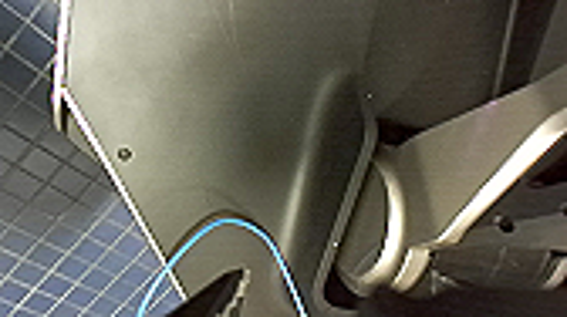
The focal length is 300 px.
Pixel (x=406, y=160) has a depth from the camera of 0.214 m.
Pixel (x=190, y=254) has a depth from the camera of 0.260 m.
Pixel (x=291, y=295) has a depth from the camera of 0.296 m.
